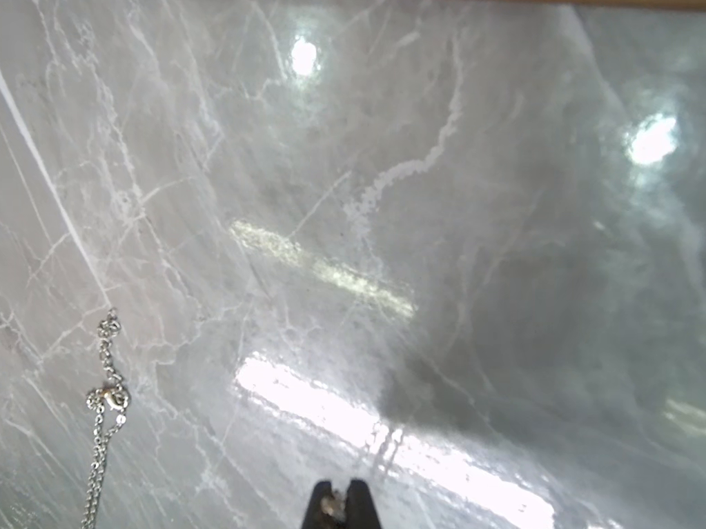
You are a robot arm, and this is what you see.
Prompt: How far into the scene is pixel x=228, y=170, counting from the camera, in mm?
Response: 115

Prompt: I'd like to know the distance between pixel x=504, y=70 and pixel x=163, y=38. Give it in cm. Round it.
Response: 8

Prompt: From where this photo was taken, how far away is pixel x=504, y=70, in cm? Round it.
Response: 9

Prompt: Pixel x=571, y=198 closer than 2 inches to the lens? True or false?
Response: False.

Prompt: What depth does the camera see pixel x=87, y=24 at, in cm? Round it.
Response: 12

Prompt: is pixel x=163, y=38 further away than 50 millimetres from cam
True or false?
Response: True.

